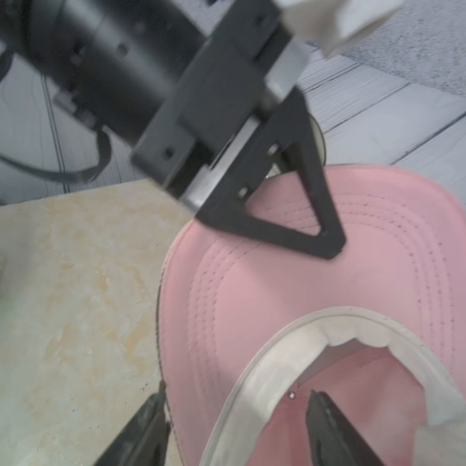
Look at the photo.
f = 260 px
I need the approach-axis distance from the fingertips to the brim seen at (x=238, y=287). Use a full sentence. In the gripper's forward direction, the gap from the tips to the brim seen at (x=238, y=287) measures 5 centimeters.
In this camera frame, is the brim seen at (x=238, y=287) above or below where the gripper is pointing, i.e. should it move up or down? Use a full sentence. To face the brim seen at (x=238, y=287) head-on, the arm should shift in its camera frame up.
